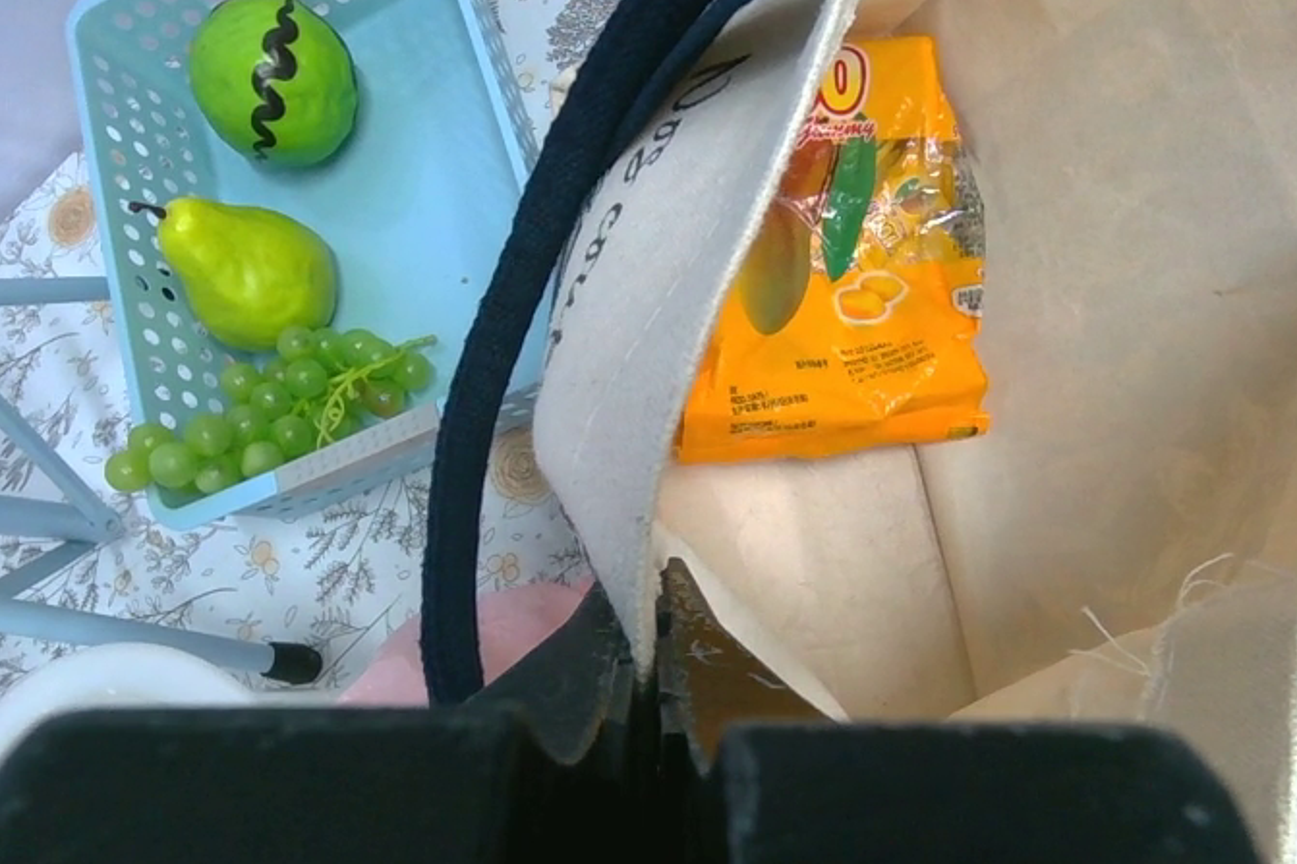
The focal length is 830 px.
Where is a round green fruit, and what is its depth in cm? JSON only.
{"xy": [273, 72], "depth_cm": 40.1}
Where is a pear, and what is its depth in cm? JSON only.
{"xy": [250, 259], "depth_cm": 39.0}
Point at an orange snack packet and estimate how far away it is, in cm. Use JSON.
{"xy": [841, 370], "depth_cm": 32.3}
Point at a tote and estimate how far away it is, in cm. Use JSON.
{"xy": [1178, 559], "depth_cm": 29.5}
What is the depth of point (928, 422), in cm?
34.2
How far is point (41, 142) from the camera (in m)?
0.52
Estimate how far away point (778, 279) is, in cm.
32.3
